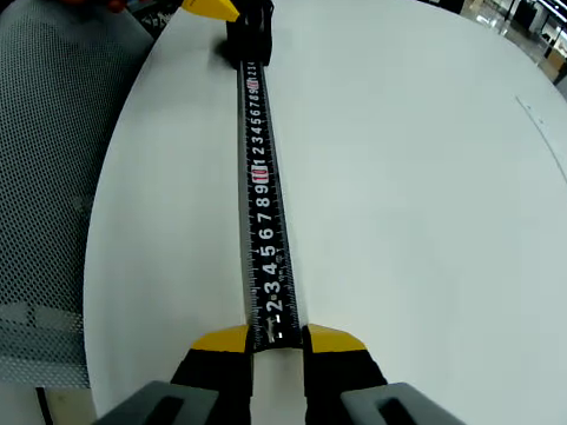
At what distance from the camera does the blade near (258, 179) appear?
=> 6.3 in
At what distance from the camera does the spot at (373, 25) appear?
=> 11.8 in
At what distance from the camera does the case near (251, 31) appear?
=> 7.6 in
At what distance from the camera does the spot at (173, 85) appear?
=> 8.7 in
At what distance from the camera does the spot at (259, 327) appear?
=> 4.5 in
